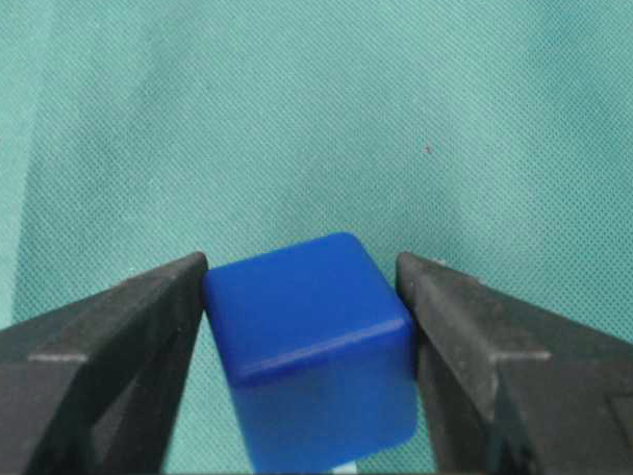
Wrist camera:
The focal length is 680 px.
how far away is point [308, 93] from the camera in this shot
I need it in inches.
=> The camera is 8.6 in from point [308, 93].
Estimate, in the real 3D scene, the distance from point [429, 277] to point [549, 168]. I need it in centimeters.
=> It's about 9.9 cm.
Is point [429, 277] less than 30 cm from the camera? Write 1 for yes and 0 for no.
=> 1
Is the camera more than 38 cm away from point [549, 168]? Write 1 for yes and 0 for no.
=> 0
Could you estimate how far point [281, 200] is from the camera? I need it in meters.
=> 0.208 m or so.
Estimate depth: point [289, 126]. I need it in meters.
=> Around 0.214 m.
